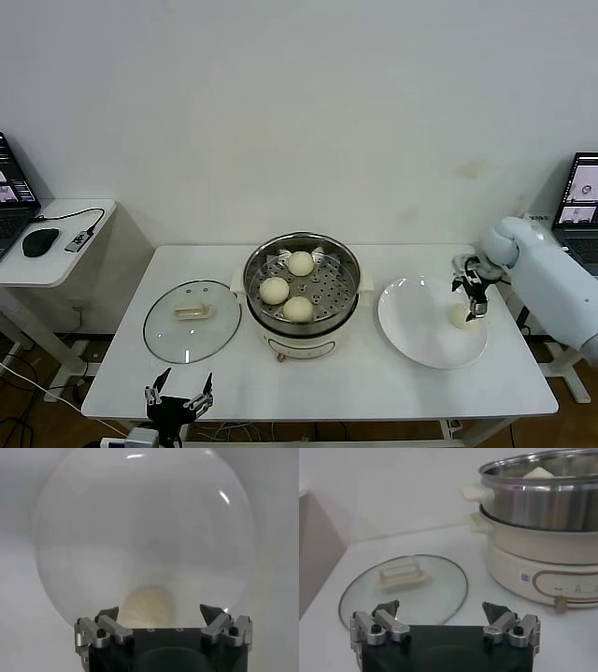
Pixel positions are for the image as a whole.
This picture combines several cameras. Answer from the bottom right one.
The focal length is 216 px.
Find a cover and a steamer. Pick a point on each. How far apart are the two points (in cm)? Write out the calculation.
Cover: at (404, 589), depth ≈ 47.6 cm
Steamer: at (563, 504), depth ≈ 27.8 cm
Offset across the image ≈ 27.4 cm
Depth offset = 47.6 − 27.8 = 19.8 cm
Distance = √(offset across the image² + depth offset²) = √(27.4² + 19.8²) = 33.8 cm
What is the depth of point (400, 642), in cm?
14.3
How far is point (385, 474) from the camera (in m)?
0.656
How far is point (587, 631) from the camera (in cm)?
32.4
